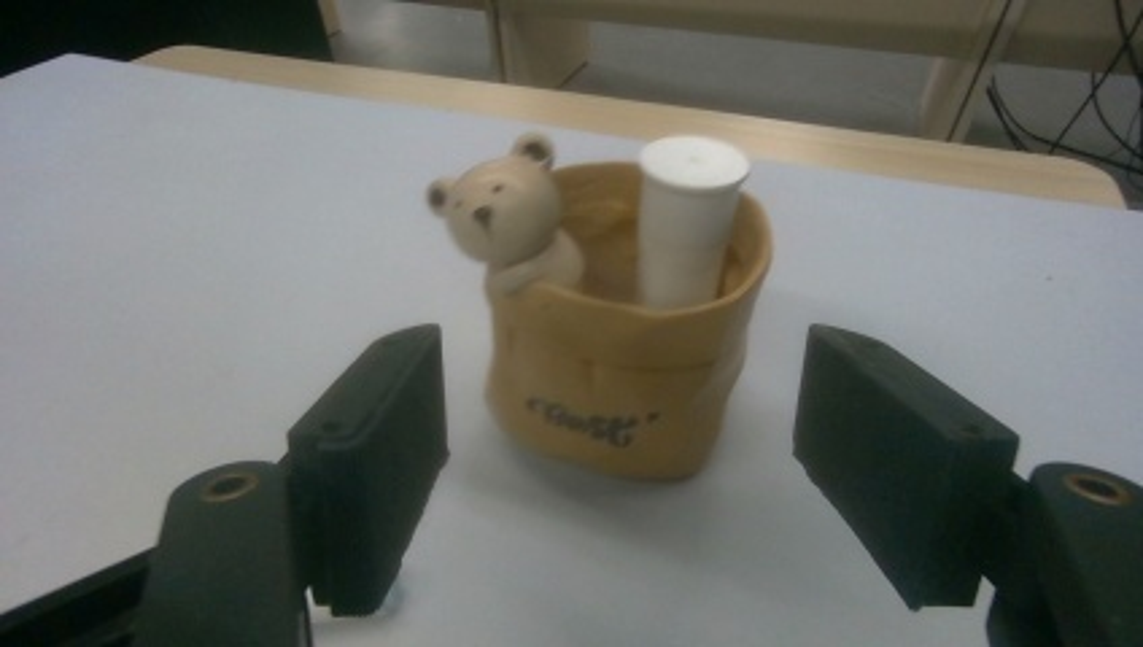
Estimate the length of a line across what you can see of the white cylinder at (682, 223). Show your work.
Real span ≈ 2.2 cm
Opposite edges: (640, 223), (731, 223)
Span in the image = 731 − 640 = 91 px
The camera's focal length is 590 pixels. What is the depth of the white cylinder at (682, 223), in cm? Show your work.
Distance from the camera = focal length × real span ÷ span in the image = 590 × 2.2 ÷ 91 = 14.3 cm
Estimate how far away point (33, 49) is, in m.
0.92
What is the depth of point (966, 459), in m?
0.07
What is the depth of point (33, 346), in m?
0.25
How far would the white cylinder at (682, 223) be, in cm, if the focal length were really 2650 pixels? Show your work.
Distance from the camera = focal length × real span ÷ span in the image = 2650 × 2.2 ÷ 91 = 64.1 cm
